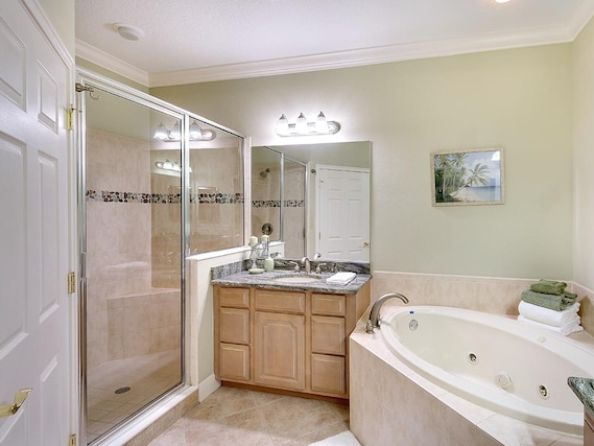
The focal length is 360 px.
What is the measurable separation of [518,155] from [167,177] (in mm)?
2650

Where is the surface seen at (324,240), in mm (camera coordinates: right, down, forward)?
(233, 151, 3098)

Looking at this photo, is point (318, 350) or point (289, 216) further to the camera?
point (289, 216)

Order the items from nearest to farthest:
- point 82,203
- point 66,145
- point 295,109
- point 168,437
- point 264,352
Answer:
point 66,145 < point 82,203 < point 168,437 < point 264,352 < point 295,109

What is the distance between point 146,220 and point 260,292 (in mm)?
1213

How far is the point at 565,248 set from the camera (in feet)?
8.26

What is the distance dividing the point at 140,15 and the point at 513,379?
3322mm

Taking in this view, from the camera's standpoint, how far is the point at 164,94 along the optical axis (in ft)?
11.6

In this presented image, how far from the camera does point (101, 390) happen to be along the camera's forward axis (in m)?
2.32

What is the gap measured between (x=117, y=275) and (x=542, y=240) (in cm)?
322

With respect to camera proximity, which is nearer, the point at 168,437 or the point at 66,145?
the point at 66,145

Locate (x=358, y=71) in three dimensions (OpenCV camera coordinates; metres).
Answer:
(0.50, -1.23, 2.96)

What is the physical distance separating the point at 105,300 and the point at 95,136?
1.23m

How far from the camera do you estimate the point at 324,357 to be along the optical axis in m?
2.52

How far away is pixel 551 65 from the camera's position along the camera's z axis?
8.20 ft

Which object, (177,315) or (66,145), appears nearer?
(66,145)

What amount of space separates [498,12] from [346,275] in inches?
79.8

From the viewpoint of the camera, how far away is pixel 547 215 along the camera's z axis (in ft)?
8.35

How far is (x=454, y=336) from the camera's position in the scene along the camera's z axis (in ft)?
8.47

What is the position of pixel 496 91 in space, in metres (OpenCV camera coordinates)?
(1.47, -0.97, 2.63)

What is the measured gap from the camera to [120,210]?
9.84 ft

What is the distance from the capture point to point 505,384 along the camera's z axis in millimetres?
2243

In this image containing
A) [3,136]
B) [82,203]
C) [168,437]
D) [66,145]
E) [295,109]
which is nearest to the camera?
[3,136]
